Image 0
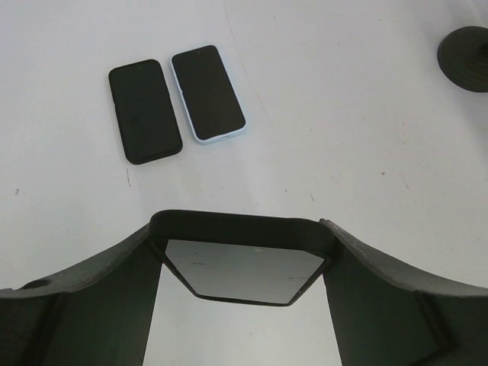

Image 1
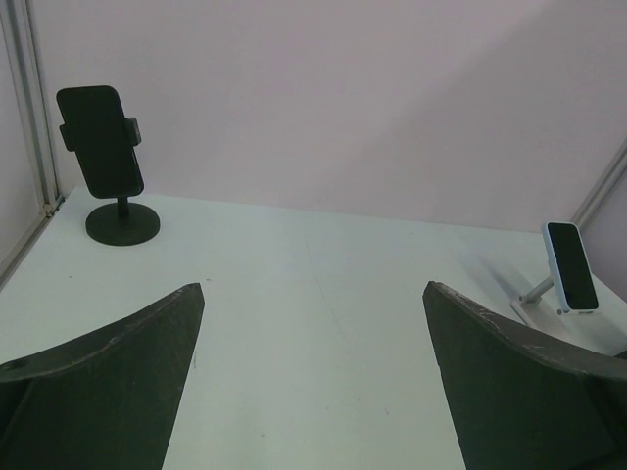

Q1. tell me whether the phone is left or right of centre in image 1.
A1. left

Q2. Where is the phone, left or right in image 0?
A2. left

